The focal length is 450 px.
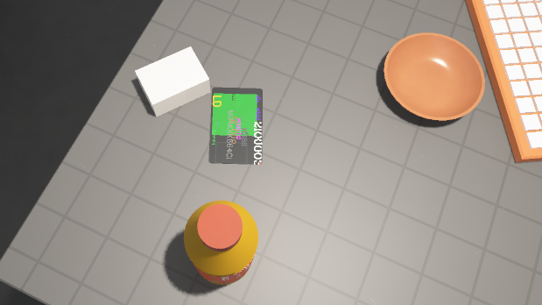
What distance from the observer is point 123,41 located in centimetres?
143.2

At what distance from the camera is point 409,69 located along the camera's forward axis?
1.651 ft

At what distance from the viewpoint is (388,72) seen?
0.48m

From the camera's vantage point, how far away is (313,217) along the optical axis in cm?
44.0

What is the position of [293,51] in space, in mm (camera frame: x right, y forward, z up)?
(24, 505, 111)

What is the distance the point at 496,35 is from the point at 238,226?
38.1 centimetres

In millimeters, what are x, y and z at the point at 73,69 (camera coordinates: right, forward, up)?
(-625, 1382, 262)

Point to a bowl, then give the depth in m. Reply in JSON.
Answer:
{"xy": [434, 76], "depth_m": 0.503}

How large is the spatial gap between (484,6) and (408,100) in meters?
0.15

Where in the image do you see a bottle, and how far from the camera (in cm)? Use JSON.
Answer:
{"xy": [221, 241], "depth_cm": 29.2}

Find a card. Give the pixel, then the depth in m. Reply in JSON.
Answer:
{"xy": [236, 126], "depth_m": 0.466}

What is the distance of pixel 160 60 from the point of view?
17.87 inches

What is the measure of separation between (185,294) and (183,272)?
0.02m

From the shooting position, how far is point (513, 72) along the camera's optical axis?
1.630 feet

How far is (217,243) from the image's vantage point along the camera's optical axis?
292 mm

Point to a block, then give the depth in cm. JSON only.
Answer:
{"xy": [173, 81], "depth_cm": 44.7}

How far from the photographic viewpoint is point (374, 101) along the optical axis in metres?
0.49
